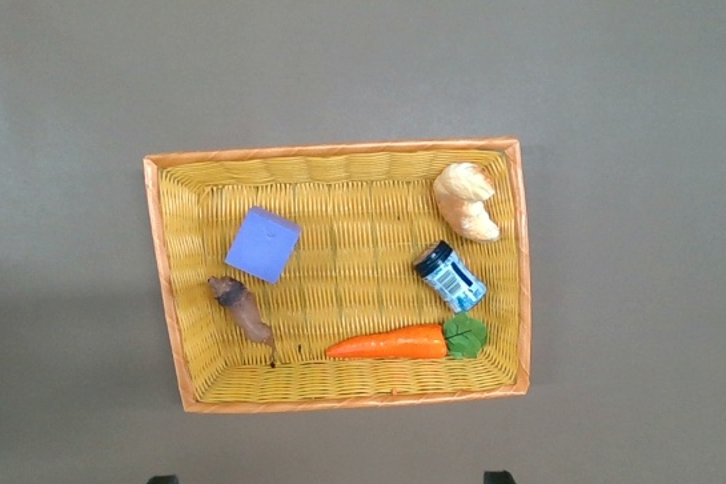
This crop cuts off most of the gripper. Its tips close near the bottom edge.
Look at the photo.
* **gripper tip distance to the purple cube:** 413 millimetres
